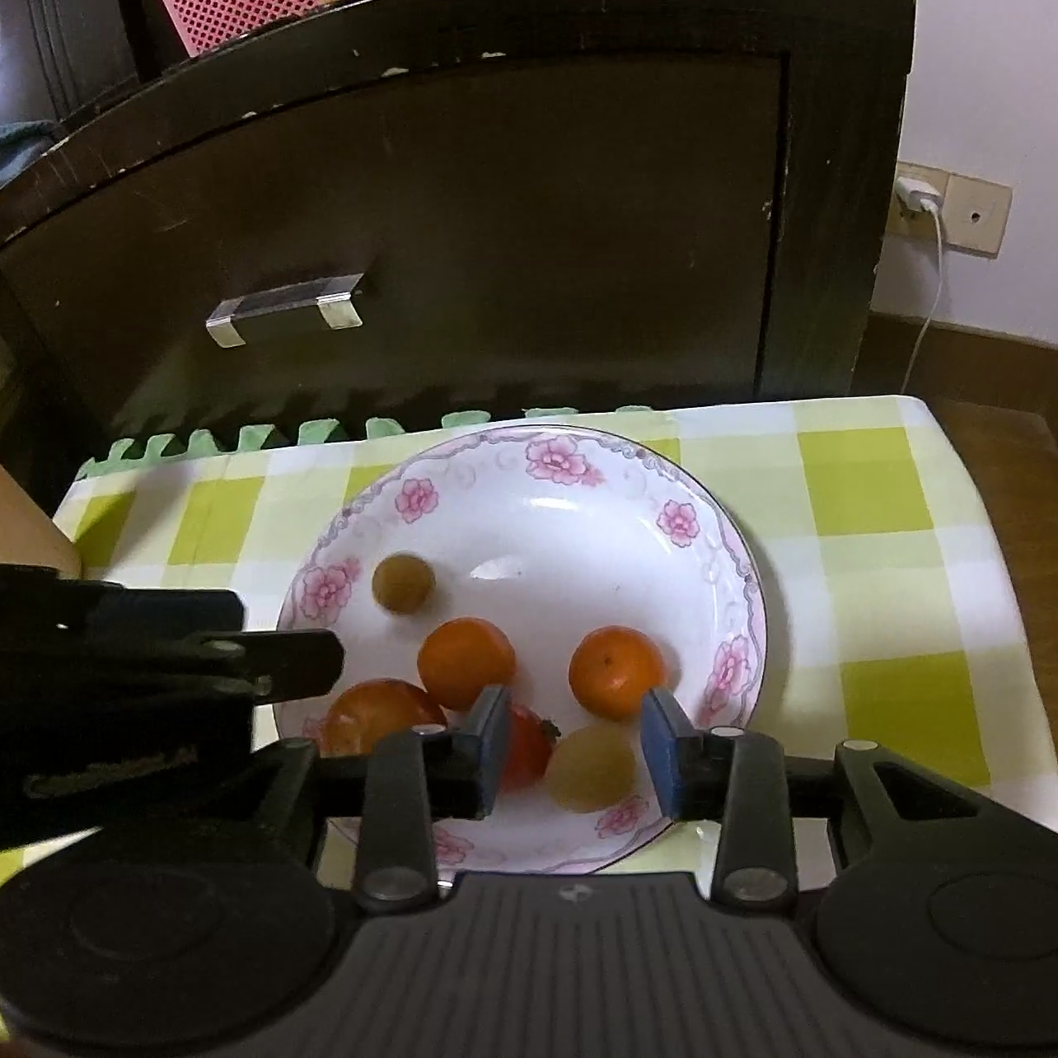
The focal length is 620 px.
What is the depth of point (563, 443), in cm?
25.3
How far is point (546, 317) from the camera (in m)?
0.264
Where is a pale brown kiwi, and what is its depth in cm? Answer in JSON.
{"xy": [593, 768], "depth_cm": 18.1}
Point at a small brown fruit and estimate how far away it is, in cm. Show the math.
Pixel: (401, 582)
Edge pixels: (372, 584), (436, 584)
Size in pixels = 436 − 372 = 64 px
Real size ≈ 2.7 cm
Distance from the camera = focal length × real size ÷ size in pixels = 620 × 2.7 ÷ 64 = 26.2 cm
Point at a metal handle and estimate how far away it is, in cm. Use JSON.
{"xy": [284, 311], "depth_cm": 24.9}
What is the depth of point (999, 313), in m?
0.572
